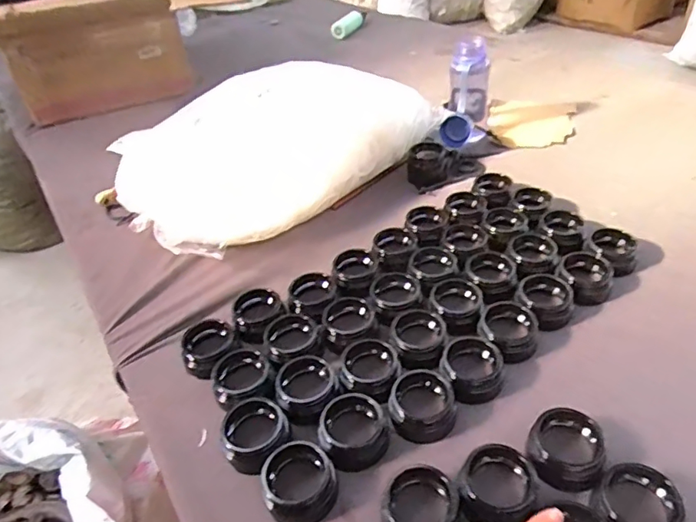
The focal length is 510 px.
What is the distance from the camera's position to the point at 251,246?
2.510 feet

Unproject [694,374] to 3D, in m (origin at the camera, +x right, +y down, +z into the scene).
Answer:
(0.376, 0.123, 0.540)

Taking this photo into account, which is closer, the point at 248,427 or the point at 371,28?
the point at 248,427

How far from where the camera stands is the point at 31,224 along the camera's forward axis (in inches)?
94.64

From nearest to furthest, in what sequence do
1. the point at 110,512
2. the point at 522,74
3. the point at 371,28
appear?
the point at 110,512
the point at 522,74
the point at 371,28

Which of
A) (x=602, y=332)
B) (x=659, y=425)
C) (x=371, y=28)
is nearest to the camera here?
(x=659, y=425)

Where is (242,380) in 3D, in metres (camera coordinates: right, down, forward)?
(-0.114, 0.129, 0.555)

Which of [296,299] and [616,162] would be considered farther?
[616,162]

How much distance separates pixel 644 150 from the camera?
0.900 m

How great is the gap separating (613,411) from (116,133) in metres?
1.263

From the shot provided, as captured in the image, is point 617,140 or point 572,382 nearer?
point 572,382

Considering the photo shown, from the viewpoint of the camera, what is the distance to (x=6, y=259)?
2.343m

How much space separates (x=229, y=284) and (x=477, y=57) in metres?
0.590

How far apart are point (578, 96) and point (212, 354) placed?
37.49 inches

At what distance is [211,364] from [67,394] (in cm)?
101.0

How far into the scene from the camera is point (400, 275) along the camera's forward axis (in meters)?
0.632

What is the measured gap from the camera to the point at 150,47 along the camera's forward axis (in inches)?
51.72

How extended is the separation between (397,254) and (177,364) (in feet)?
1.040

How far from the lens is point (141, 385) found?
0.603 m

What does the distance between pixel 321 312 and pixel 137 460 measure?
1.883 feet

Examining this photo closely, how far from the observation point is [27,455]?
31.96 inches

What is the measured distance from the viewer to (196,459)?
51.5 centimetres

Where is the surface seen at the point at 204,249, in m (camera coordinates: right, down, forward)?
(-0.188, -0.015, 0.677)
